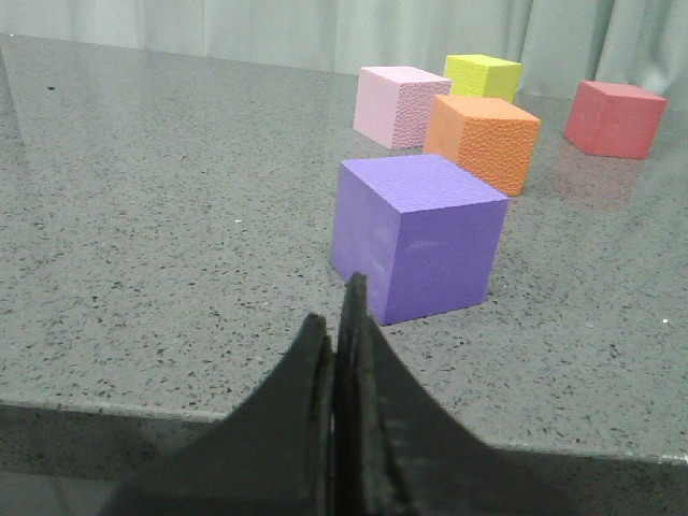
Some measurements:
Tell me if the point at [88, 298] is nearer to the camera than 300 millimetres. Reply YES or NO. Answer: YES.
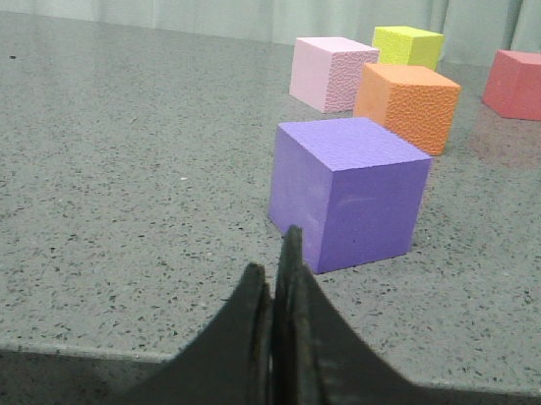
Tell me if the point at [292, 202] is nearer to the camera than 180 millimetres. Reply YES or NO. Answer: NO.
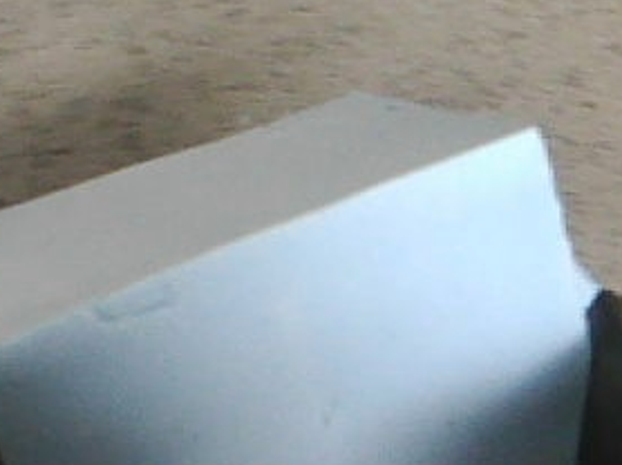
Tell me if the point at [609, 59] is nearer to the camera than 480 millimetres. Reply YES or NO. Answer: YES.
